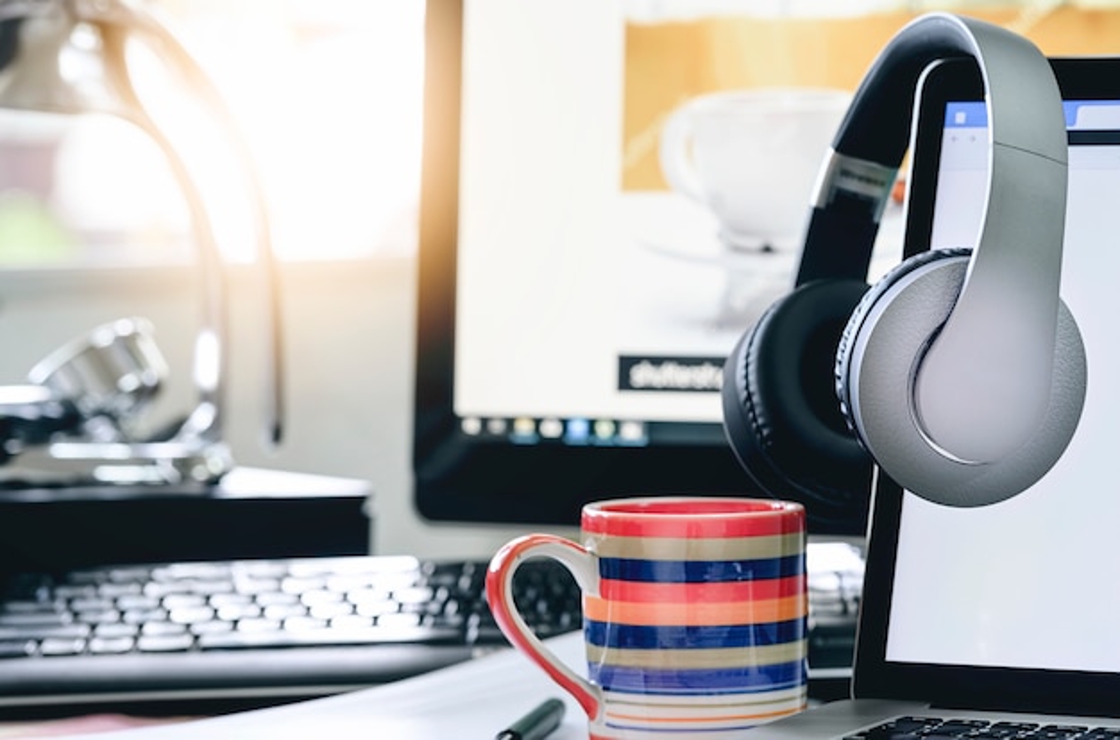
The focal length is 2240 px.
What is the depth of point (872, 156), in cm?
94.1
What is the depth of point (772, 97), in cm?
124.1
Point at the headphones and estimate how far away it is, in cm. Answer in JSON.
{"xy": [931, 317], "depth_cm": 74.8}
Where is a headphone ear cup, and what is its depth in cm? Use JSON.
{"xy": [895, 370], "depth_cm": 74.4}
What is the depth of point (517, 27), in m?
1.29
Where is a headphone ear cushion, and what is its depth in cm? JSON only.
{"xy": [798, 406], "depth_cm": 89.6}
